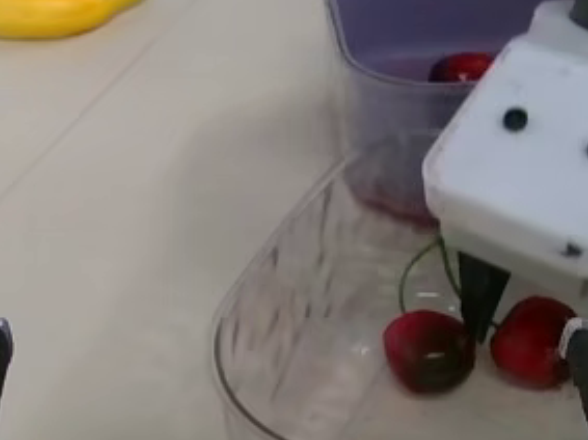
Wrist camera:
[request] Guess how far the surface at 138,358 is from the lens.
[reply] 30.8 centimetres from the camera.
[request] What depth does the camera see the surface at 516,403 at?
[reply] Its depth is about 28.7 centimetres.
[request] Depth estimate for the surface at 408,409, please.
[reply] The camera is 28.6 centimetres from the surface at 408,409.
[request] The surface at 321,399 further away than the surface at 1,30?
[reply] No
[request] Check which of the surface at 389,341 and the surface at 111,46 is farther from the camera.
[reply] The surface at 111,46 is the more distant one.
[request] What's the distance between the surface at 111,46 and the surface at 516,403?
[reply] The distance is about 35.2 centimetres.
